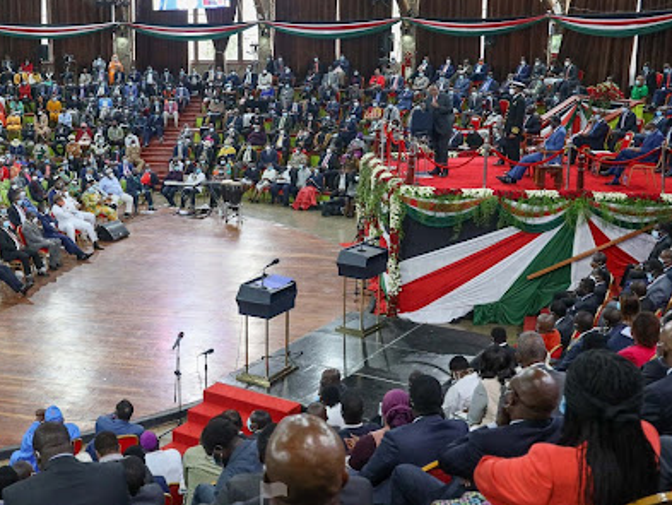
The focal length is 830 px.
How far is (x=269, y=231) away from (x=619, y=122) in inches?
224

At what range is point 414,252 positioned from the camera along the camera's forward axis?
9.60 meters

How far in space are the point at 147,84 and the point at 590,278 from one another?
15452 millimetres

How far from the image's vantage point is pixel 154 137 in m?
19.5

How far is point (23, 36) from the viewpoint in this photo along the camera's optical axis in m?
21.6

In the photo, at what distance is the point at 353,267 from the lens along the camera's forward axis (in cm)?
824

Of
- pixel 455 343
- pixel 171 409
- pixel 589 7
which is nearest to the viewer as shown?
pixel 171 409

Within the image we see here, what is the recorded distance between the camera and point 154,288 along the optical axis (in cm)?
1061

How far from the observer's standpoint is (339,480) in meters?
1.79

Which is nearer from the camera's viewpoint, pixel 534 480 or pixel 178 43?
pixel 534 480

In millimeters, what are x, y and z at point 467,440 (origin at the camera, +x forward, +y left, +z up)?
(2775, -430, -620)

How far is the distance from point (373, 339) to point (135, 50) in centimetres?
1656

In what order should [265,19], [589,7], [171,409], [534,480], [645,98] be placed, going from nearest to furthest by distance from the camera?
[534,480] < [171,409] < [645,98] < [589,7] < [265,19]

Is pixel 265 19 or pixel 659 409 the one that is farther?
pixel 265 19

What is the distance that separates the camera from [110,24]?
21941mm

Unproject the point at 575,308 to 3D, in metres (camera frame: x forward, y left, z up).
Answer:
(7.17, -2.00, -0.48)

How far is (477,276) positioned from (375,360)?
1.84 meters

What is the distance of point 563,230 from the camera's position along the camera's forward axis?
30.2ft

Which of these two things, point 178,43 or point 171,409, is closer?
point 171,409

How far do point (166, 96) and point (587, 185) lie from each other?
43.4ft

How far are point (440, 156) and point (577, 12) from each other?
8800mm

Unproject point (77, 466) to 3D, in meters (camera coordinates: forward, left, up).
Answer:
(3.01, 0.96, -0.80)

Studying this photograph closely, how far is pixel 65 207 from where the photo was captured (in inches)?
503
